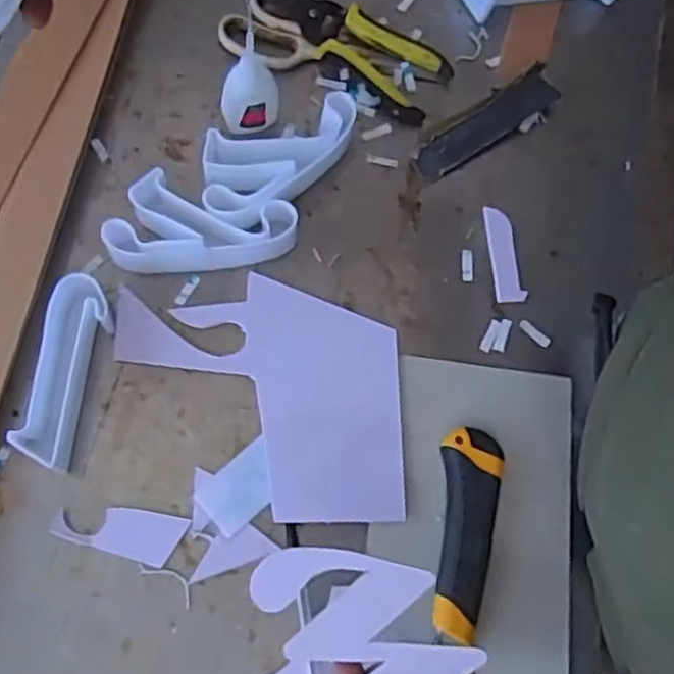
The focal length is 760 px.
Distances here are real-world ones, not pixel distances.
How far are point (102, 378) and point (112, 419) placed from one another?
0.031 m

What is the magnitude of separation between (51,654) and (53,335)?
0.204 meters

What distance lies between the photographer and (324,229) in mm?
583

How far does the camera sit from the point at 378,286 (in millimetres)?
575

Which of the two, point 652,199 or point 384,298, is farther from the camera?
point 652,199

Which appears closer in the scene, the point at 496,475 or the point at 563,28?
the point at 496,475

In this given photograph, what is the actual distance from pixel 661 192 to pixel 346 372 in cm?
118.2

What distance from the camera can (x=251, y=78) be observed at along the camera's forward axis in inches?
21.66

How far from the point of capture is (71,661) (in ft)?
1.617

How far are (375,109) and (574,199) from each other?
0.175m

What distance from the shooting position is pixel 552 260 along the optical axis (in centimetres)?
59.6

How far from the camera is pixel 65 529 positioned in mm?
507

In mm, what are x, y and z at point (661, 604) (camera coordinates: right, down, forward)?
(148, 121, 370)

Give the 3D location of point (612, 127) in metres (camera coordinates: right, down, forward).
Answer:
(0.230, -0.177, 0.639)

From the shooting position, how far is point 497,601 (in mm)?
534

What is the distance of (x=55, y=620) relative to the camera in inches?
19.60

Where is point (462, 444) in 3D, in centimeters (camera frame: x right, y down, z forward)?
(8.5, 7.2, 53.3)

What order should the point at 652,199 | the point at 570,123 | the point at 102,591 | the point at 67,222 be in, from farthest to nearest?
the point at 652,199
the point at 570,123
the point at 67,222
the point at 102,591

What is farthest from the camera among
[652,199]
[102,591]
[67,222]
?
[652,199]

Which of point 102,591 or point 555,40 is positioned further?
point 555,40

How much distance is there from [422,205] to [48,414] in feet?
1.043

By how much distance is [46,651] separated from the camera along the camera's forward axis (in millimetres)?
492

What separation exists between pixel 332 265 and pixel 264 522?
19.3 centimetres
